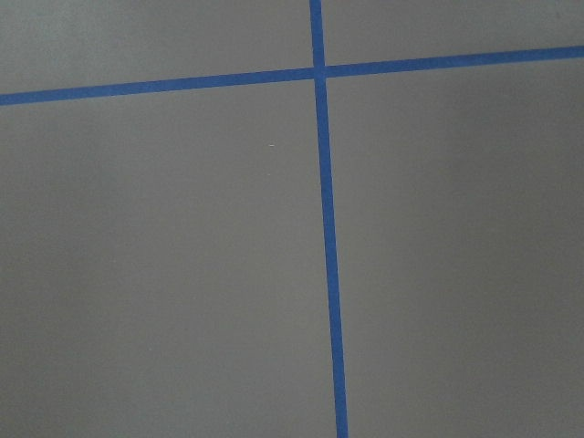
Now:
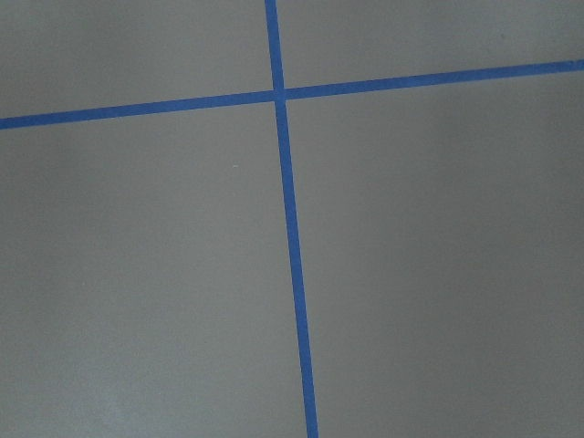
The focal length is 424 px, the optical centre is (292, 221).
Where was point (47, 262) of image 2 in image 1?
[74, 241]
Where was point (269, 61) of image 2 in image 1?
[309, 37]
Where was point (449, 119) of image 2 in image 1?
[498, 101]
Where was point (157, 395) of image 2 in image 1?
[183, 382]
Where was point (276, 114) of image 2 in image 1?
[316, 92]
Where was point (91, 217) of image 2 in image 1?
[120, 196]
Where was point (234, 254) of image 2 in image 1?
[266, 238]
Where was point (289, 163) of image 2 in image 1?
[327, 145]
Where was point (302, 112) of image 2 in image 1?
[343, 91]
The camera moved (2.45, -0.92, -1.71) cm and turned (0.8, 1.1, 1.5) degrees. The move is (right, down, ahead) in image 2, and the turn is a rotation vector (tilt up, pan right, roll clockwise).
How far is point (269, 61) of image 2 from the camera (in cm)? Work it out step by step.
In image 1: (309, 37)
Lens distortion: small
With the camera's turn undone = (309, 37) rotated by (-0.8, -1.1, -1.5) degrees = (296, 44)
Parallax in x = 296 - 269 = 27 px
Pixels from centre = 296 - 292 = 4 px
Depth = (focal length × move right - pixels from centre × move ahead) / parallax = (424 × 2.45 - 4 × (-1.71)) / 27 = (1038.8 - (-6.84)) / 27 = 1045.64 / 27 = 38.7 cm
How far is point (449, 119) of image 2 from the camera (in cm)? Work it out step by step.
In image 1: (498, 101)
Lens distortion: small
With the camera's turn undone = (498, 101) rotated by (-0.8, -1.1, -1.5) degrees = (484, 103)
Parallax in x = 484 - 449 = 35 px
Pixels from centre = 484 - 292 = 192 px
Depth = (focal length × move right - pixels from centre × move ahead) / parallax = (424 × 2.45 - 192 × (-1.71)) / 35 = (1038.8 - (-328.32)) / 35 = 1367.12 / 35 = 39.1 cm
